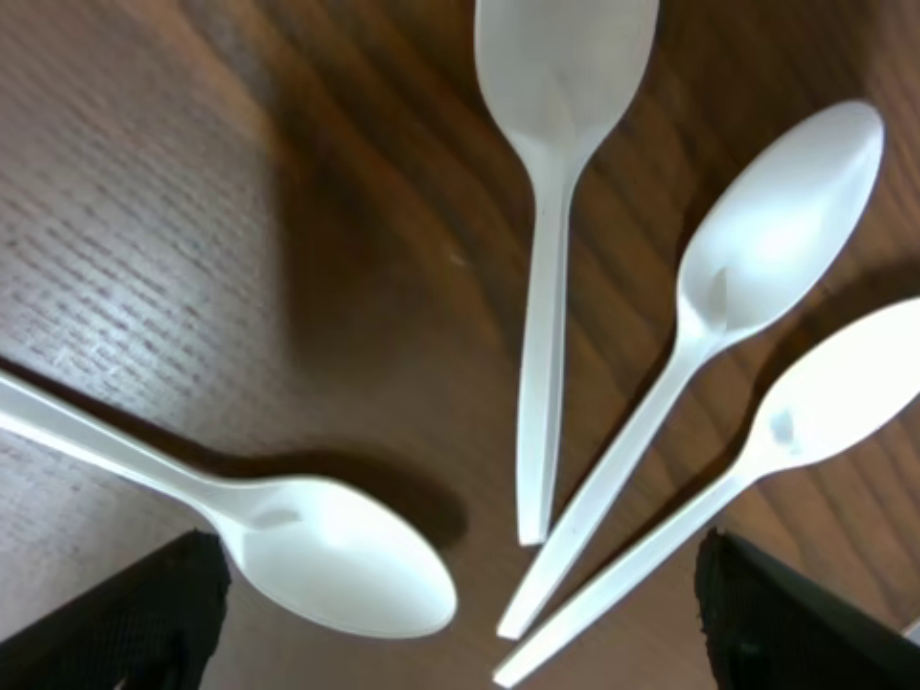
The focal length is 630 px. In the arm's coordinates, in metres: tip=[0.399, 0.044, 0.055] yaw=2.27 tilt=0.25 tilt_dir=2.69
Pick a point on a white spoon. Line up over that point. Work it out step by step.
White spoon: pixel (562, 48)
Spot straight below the gripper: (392, 393)
Offset right in the picture: about 0.038 m
Offset up in the picture: about 0.078 m
Picture right, in the arm's axes = (cos(yaw), sin(yaw)) = (cos(2.27), sin(2.27)) = (-0.644, 0.765)
Picture up, in the arm's axes = (-sin(yaw), cos(yaw)) = (-0.765, -0.644)
Move = offset right * picture right + offset up * picture up = 0.038 * (-0.644, 0.765) + 0.078 * (-0.765, -0.644) = (-0.084, -0.021) m
New position = tip + move = (0.399, 0.044) + (-0.084, -0.021) = (0.315, 0.023) m
Length of the move = sqrt((-0.084)^2 + (-0.021)^2) = 0.087 m
Lined up to begin with (within 0.02 m)? 0.087 >= 0.02, so no
